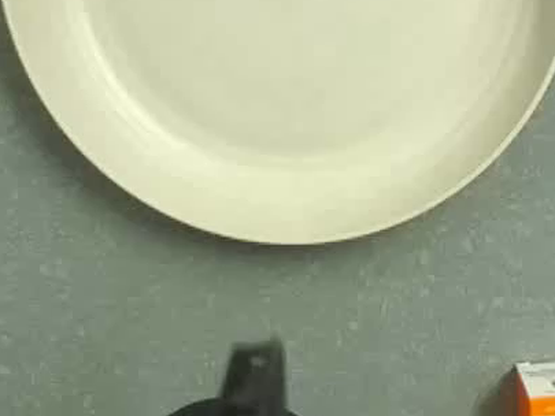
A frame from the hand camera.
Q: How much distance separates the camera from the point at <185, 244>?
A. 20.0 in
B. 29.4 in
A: A.
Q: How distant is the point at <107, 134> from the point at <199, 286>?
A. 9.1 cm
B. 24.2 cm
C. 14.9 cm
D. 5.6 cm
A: A.
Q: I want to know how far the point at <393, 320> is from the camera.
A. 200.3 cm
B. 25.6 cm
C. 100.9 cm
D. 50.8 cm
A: D.
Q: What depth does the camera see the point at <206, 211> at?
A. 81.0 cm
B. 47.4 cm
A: B.
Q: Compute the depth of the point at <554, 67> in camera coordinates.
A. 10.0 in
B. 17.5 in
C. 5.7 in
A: B.
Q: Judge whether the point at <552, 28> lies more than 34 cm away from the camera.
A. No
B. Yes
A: B.
